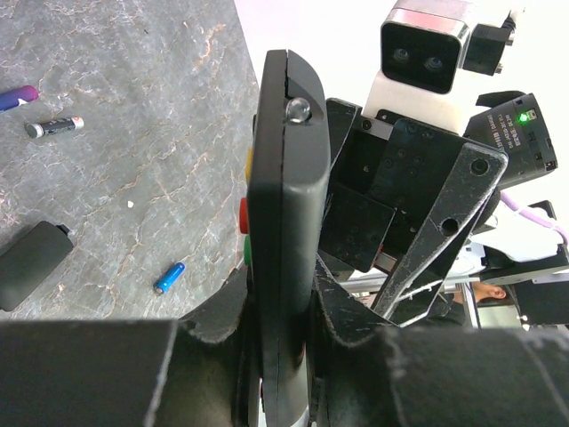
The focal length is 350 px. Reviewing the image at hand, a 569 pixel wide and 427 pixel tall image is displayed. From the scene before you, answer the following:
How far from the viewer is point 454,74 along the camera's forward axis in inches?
6.97

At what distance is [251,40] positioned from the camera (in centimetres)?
69.8

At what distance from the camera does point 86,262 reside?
26.5 centimetres

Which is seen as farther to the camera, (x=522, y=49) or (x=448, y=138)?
(x=522, y=49)

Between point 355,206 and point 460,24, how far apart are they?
106 mm

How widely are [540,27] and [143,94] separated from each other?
0.673m

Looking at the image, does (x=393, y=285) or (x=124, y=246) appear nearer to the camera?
(x=393, y=285)

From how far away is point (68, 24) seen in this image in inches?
11.26

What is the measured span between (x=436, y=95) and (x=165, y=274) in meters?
0.288

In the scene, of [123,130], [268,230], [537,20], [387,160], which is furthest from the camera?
[537,20]

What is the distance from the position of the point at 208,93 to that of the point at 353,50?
0.338m

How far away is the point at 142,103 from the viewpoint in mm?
358

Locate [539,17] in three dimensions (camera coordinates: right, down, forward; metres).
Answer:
(0.433, -0.342, 0.600)

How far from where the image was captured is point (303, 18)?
67.0 cm

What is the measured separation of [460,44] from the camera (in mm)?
160

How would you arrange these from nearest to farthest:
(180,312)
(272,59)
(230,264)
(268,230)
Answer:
(268,230)
(272,59)
(180,312)
(230,264)

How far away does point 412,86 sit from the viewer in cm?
20.0

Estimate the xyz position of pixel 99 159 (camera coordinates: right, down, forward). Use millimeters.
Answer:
(-161, -46, 292)

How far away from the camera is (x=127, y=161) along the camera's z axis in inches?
12.75

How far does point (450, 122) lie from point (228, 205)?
356mm

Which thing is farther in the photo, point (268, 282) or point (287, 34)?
point (287, 34)

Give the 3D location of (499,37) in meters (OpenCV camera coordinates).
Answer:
(0.095, -0.080, 0.156)

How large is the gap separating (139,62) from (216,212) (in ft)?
0.643
